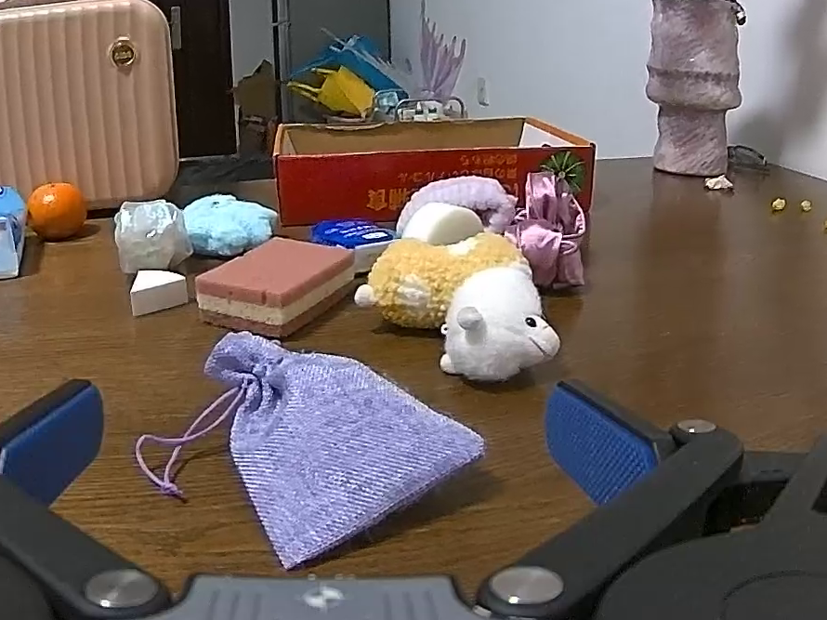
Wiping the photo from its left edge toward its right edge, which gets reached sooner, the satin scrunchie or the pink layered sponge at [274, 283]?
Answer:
the pink layered sponge
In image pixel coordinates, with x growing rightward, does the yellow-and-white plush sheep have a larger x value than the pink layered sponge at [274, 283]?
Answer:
yes
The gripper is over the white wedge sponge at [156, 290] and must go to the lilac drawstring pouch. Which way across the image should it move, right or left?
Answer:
right
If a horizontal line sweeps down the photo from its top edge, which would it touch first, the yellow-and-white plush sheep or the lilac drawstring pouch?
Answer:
the yellow-and-white plush sheep
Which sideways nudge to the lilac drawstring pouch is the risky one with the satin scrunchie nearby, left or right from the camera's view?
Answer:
right
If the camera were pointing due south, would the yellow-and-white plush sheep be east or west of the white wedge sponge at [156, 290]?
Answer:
west
